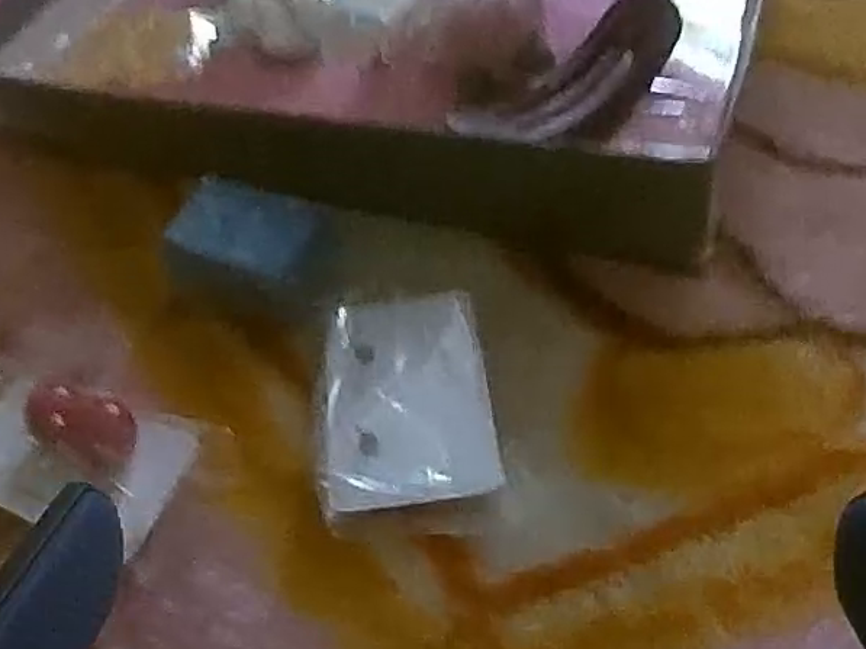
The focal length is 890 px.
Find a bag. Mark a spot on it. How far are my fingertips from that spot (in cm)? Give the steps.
Where the fingertips would meet: at (483, 498), depth ≈ 12.9 cm
Bag: at (406, 415), depth ≈ 20.9 cm
Ahead = object depth - fingertip depth = 20.9 - 12.9 = 8.0 cm
Right of the fingertips ≈ -1.7 cm
Down from the fingertips ≈ 0.2 cm
Distance = √(ahead² + right² + down²) = √(8.0² + (-1.7)² + 0.2²) = 8.2 cm
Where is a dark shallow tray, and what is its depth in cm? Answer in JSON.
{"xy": [340, 160], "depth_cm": 25.7}
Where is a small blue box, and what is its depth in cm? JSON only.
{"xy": [254, 234], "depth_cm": 23.7}
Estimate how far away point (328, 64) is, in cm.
32.7
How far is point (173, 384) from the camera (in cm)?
23.0
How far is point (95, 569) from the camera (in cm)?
10.1
